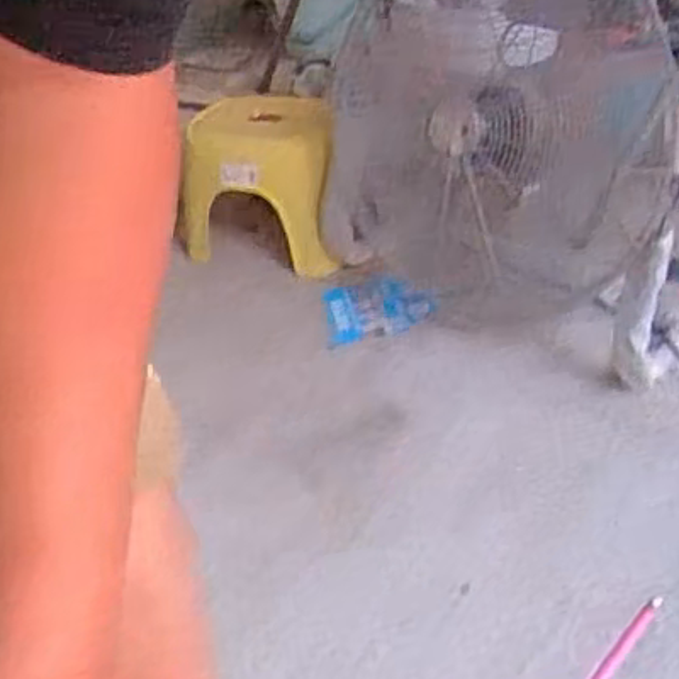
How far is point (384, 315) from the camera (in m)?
1.52
